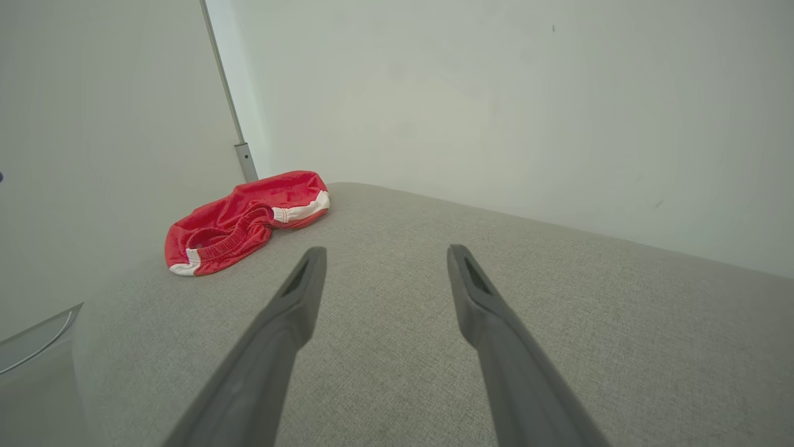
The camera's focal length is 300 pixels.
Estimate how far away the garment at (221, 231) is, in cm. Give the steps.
True span ≈ 25.3 cm
Opposite edges: (166, 261), (321, 180)
Apparent span = √((321 - 166)² + (261 - 180)²) = 175 px
Distance from the camera = focal length × true span / apparent span = 300 × 25.3 / 175 = 43.4 cm
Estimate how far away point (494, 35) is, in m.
0.499
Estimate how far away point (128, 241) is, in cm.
90.0
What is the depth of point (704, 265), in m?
0.294
